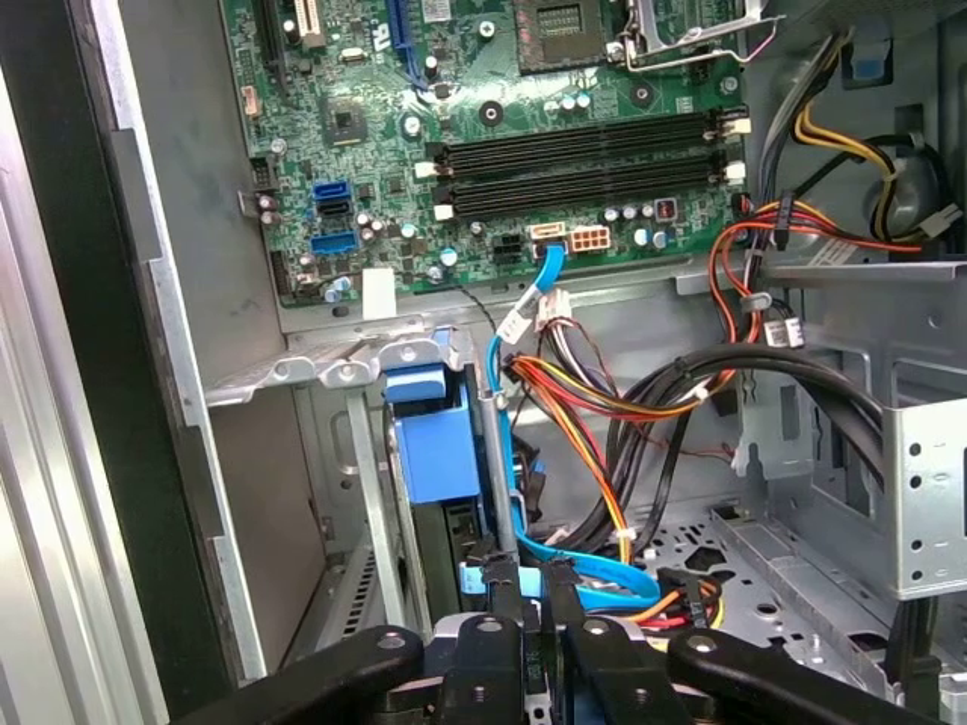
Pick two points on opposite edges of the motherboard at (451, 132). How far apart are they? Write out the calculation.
Real size: about 25.0 cm
Opposite edges: (250, 155), (741, 100)
Apparent size = sqrt((741 - 250)^2 + (155 - 100)^2) = 494 px
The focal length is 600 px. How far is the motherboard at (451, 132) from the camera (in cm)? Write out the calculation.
Distance from the camera = focal length * real size / apparent size = 600 * 25.0 / 494 = 30.4 cm
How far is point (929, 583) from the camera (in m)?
0.184
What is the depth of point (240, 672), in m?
0.173
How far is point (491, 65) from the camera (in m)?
0.296
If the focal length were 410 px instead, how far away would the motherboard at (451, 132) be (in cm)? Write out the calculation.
Distance from the camera = focal length * real size / apparent size = 410 * 25.0 / 494 = 20.7 cm
